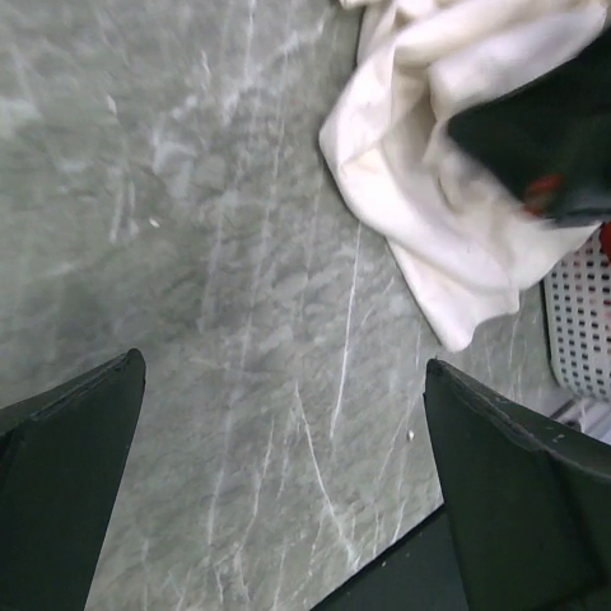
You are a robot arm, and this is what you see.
The answer for where the white perforated basket at (591,312) is vertically in the image relative to the cloth at (435,57) is down.
On the horizontal axis of the image, the gripper is positioned relative to the cloth at (435,57) on the left.
Moving the cloth at (435,57) over to the white perforated basket at (591,312) requires a horizontal shift in the frame to the right.
Against the cloth at (435,57), in depth from the camera, the white perforated basket at (591,312) is farther.
